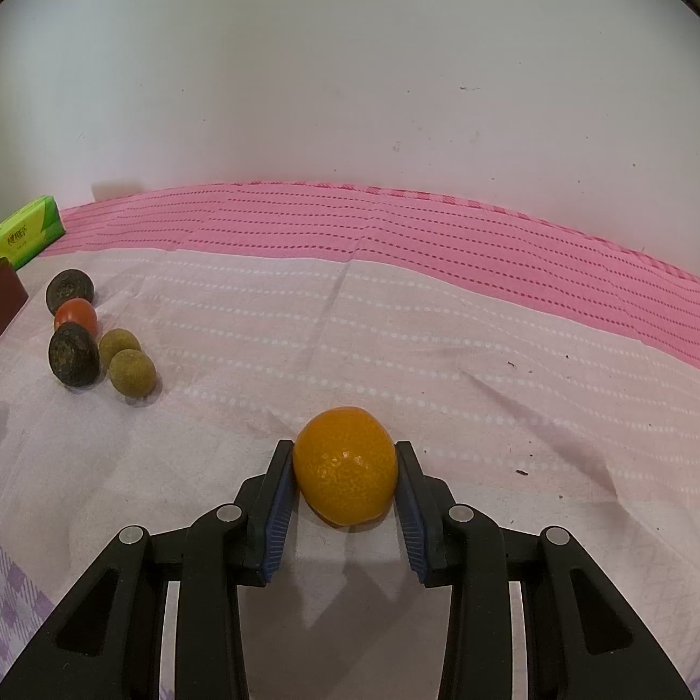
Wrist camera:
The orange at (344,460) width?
~34 mm
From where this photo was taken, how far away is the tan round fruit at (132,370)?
~131 mm
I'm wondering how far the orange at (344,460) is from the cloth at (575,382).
~139 mm
